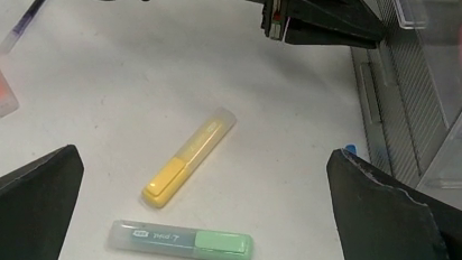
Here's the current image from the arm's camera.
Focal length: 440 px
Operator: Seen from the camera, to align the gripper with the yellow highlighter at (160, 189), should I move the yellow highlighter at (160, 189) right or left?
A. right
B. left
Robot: A
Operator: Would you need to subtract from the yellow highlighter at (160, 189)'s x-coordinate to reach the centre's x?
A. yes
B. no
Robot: B
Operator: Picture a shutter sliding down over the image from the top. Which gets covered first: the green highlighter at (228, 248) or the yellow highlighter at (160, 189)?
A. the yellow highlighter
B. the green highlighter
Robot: A
